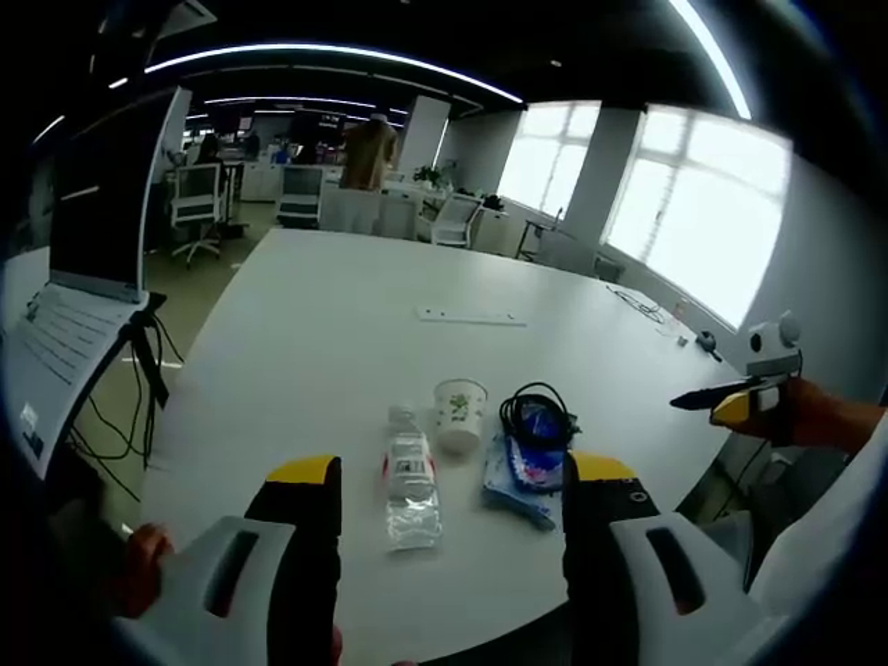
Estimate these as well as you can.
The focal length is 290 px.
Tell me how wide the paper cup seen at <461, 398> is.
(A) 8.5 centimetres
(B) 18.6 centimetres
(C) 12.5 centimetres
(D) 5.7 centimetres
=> D
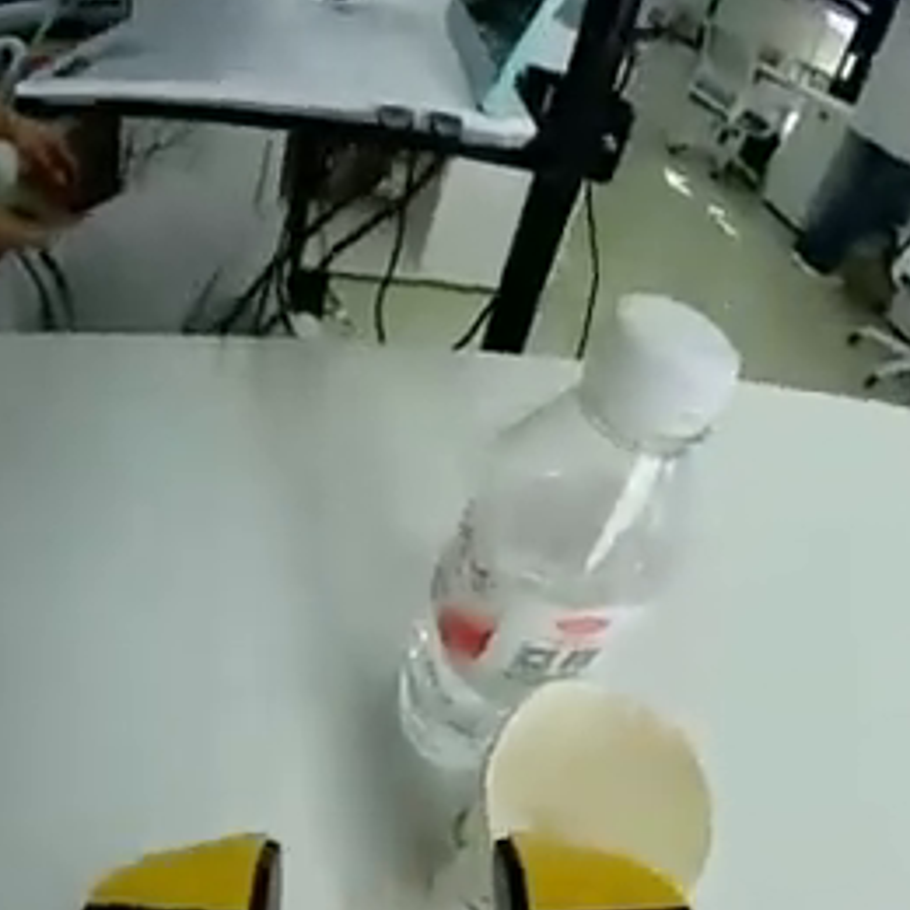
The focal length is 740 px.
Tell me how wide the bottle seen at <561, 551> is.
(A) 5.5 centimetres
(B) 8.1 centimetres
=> A
